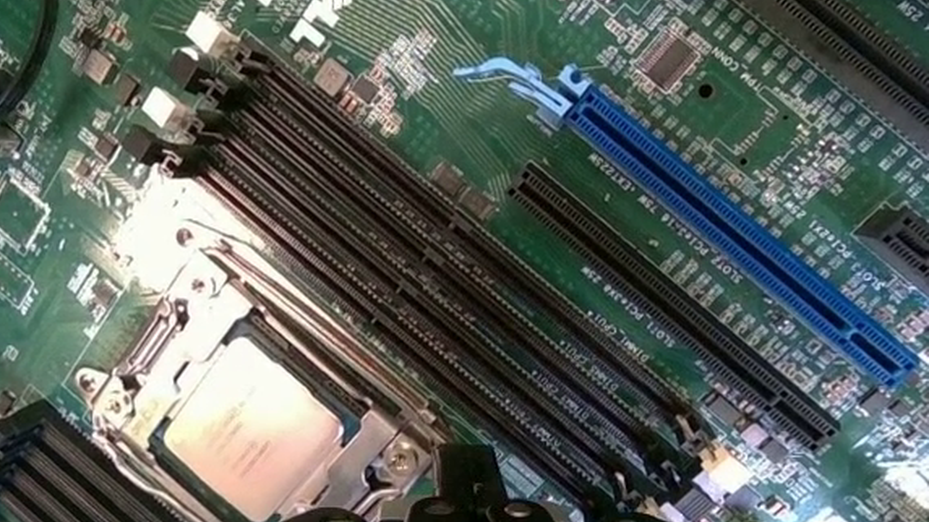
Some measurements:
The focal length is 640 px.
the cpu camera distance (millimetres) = 170
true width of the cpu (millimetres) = 39
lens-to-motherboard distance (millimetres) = 149
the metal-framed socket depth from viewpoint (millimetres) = 173
